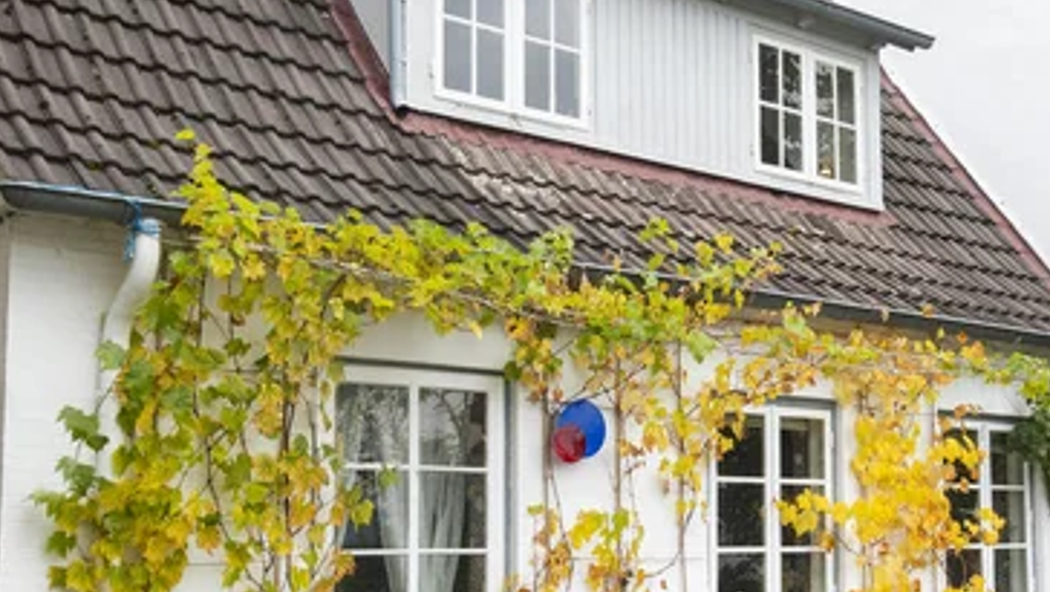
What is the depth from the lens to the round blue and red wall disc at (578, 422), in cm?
798.8
